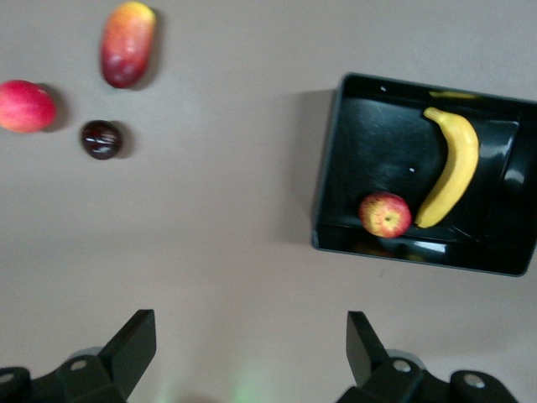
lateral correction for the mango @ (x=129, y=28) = Left.
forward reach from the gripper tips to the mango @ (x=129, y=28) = 11.8 inches.
